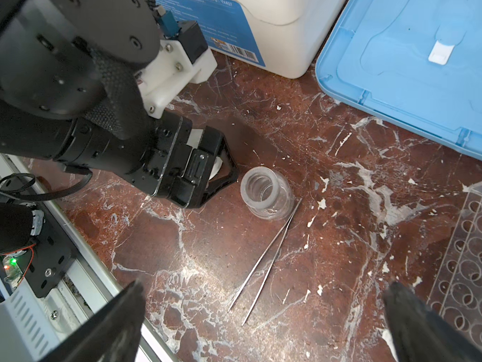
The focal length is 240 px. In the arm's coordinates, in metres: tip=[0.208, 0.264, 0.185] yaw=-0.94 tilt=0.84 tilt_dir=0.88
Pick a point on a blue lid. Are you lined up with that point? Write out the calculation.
Blue lid: at (466, 49)
Where the gripper would land if lowered vertically: (304, 262)
Gap right in the picture ~ 0.196 m
Gap up in the picture ~ 0.210 m
Picture right, in the arm's axes = (cos(yaw), sin(yaw)) = (cos(-0.94), sin(-0.94)) = (0.590, -0.808)
Picture up, in the arm's axes = (-sin(yaw), cos(yaw)) = (0.808, 0.590)
Move = gap right * picture right + gap up * picture up = 0.196 * (0.590, -0.808) + 0.210 * (0.808, 0.590) = (0.285, -0.034) m
Goal = tip + move = (0.208, 0.264) + (0.285, -0.034) = (0.493, 0.230) m
Distance to move = sqrt(0.285**2 + (-0.034)**2) = 0.287 m
Lined up (within 0.02 m)? 0.287 >= 0.02, so no
